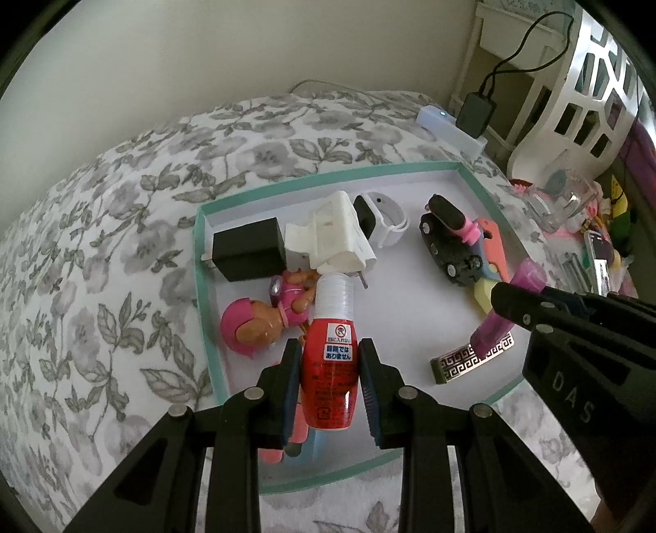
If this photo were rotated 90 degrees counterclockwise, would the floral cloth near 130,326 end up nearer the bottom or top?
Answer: bottom
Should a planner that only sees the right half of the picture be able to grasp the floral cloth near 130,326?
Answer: no
